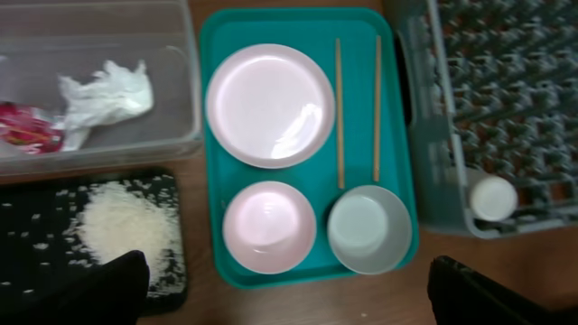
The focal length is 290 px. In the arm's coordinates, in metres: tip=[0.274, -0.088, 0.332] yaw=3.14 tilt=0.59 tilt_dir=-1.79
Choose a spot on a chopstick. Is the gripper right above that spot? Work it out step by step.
Chopstick: pixel (338, 41)
Spot straight below the gripper: (256, 213)
Gap right in the picture ≈ 0.126 m
Gap up in the picture ≈ 0.272 m
Picture right, in the arm's axes = (cos(yaw), sin(yaw)) = (cos(3.14), sin(3.14)) = (-1.000, 0.002)
Picture up, in the arm's axes = (-sin(yaw), cos(yaw)) = (-0.002, -1.000)
Move = gap right × picture right + gap up × picture up = 0.126 × (-1.000, 0.002) + 0.272 × (-0.002, -1.000) = (-0.127, -0.272) m
Goal = tip + move = (0.274, -0.088) + (-0.127, -0.272) = (0.147, -0.360) m
Distance to move = √((-0.127)² + (-0.272)²) = 0.300 m
Lined up (within 0.02 m)? 0.300 ≥ 0.02, so no
